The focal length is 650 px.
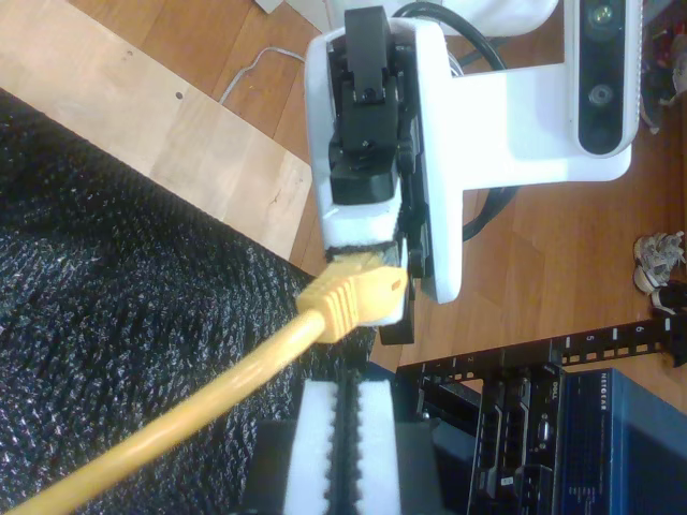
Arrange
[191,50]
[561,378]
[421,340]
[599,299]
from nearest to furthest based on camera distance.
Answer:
[561,378]
[191,50]
[421,340]
[599,299]

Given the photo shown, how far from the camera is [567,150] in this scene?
28.1cm

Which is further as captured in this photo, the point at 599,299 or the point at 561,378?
the point at 599,299

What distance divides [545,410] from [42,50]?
0.575m

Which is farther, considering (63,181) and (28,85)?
(28,85)

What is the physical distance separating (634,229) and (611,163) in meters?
3.172

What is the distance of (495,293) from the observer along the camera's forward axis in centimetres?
233.7

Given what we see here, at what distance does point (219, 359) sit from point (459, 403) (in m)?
0.305

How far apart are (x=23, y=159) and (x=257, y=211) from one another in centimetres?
29.3

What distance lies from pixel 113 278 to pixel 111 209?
56 mm

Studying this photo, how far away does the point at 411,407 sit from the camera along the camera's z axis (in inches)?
28.42

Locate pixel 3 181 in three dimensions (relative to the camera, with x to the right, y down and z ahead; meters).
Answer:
(-0.251, -0.053, 0.475)

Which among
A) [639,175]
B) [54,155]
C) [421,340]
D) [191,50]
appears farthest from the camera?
[639,175]

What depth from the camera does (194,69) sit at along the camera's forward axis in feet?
5.917

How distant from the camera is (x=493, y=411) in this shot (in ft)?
0.738

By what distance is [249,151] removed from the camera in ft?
2.518

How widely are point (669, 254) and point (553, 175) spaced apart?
11.327 ft

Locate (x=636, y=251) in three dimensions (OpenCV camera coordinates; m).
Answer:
(1.349, -0.017, 3.125)

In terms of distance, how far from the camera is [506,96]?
28.5 centimetres

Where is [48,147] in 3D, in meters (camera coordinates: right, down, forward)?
(-0.231, -0.082, 0.502)

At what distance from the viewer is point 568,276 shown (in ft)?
8.817

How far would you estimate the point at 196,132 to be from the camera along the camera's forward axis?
2.388 feet

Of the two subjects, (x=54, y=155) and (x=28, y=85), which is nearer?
(x=54, y=155)
